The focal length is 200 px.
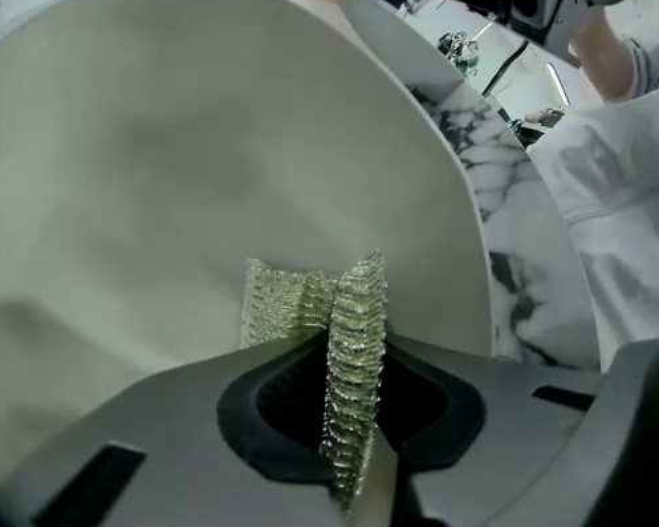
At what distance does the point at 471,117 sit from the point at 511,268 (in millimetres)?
117

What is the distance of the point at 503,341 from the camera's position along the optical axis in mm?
73

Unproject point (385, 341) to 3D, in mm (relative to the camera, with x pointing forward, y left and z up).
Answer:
(87, -24, -36)

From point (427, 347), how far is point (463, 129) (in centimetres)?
15.0

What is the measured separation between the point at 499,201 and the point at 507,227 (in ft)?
0.06

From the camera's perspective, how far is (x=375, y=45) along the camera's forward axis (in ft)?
0.34

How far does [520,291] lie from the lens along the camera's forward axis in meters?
0.07

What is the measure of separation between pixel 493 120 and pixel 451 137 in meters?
0.04

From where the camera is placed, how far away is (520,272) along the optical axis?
0.07 m

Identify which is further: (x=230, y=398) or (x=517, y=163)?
(x=517, y=163)

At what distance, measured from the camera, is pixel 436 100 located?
136 mm

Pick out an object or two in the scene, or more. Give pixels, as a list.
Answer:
- green-silver mesh scrubber [288, 304]

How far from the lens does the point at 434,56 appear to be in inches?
3.95

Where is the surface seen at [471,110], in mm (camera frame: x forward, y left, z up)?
(105, -108, 113)

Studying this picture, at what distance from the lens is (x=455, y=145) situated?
116 mm

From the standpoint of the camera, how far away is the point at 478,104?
3.90 inches
